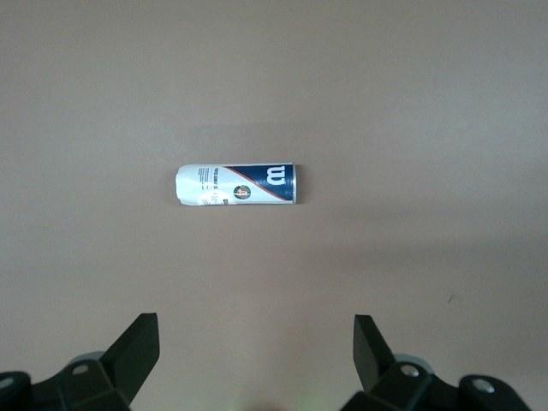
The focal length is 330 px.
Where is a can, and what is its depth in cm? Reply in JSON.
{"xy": [204, 184], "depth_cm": 57.4}
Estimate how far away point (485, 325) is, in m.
0.683
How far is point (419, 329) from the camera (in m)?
0.685
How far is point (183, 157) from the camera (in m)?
0.641
